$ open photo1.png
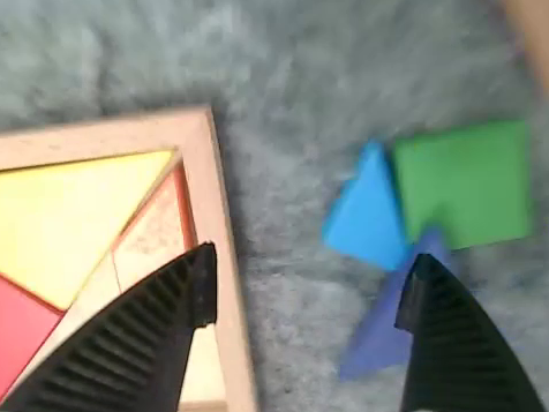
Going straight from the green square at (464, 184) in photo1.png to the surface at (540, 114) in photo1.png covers 1 in.
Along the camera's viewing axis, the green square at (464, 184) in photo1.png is 6 in out.
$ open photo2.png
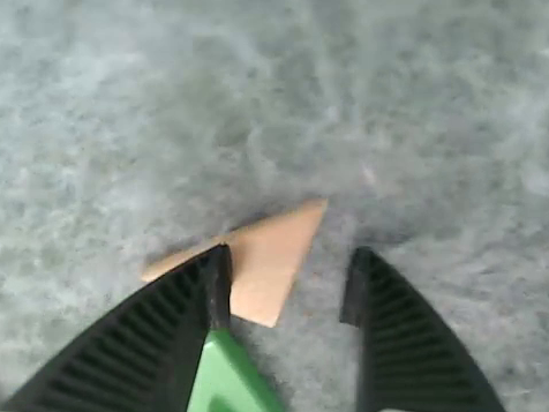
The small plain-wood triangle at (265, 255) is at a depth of 5 in.
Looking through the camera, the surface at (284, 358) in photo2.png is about 5 in away.
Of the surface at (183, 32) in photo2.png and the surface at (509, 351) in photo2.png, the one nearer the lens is the surface at (183, 32) in photo2.png.
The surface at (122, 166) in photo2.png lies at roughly 5 in from the camera.
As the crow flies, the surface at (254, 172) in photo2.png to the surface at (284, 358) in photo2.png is 2 in.
